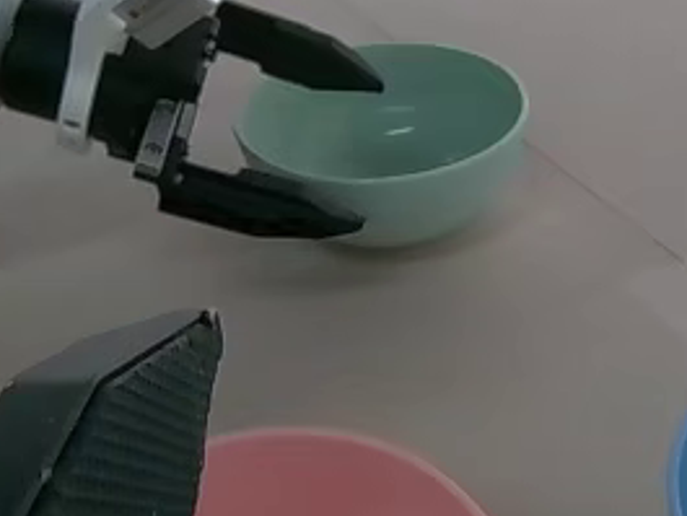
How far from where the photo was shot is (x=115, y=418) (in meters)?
0.078

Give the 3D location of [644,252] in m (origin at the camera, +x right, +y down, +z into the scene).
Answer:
(0.133, -0.002, 0.443)

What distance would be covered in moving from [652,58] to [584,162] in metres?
0.128

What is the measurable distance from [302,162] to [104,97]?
0.380ft

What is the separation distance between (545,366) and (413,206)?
85 mm

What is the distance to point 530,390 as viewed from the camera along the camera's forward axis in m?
0.380

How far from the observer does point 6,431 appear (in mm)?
74

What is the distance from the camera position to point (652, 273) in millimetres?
430

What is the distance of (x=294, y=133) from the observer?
0.474 meters

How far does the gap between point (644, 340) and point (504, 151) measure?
0.098 metres

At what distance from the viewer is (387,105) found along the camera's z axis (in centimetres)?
50.3

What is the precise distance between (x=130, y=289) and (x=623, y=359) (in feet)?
0.678

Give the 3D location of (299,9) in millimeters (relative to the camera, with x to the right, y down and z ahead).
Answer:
(-29, -167, 692)

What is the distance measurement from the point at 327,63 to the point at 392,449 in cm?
20.2

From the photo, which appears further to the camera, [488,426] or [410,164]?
[410,164]

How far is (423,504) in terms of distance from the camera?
0.293 metres

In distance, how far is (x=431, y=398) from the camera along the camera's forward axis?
38.0cm

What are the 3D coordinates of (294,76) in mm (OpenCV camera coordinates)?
(-20, -77, 439)

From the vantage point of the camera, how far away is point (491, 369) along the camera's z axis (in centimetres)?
39.0
